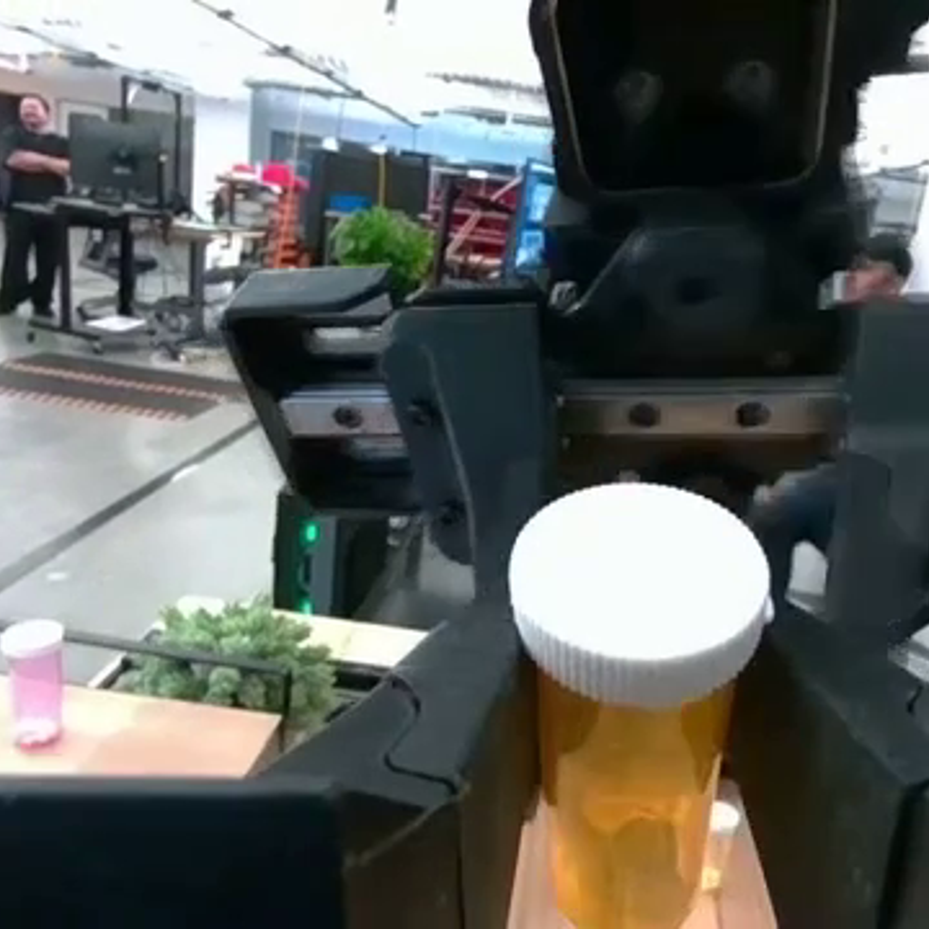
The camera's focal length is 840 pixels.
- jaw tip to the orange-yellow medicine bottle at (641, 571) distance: 1 inch
